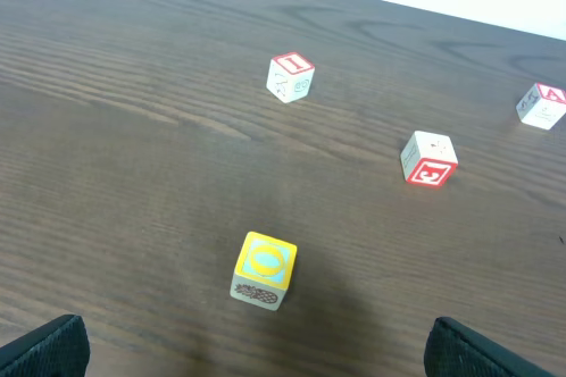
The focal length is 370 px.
### Suppose the red block seen at 290,77 were placed in the yellow block seen at 264,270's spot. Would it appear smaller in the camera image than it does now?
no

### Rotate this image 180 degrees: would the yellow block seen at 264,270 then appear higher than the red block seen at 290,77?
yes

### Is the red-white block seen at 427,158 closer to the image's right edge than to its left edge?
yes

### The gripper is over the yellow block seen at 264,270 and must go to the red-white block seen at 427,158. Which way across the image should it move, left or right?
right

### If a grayscale depth render shows close things white and distant things black, which would be blacker, the red block seen at 290,77 or the yellow block seen at 264,270?
the red block

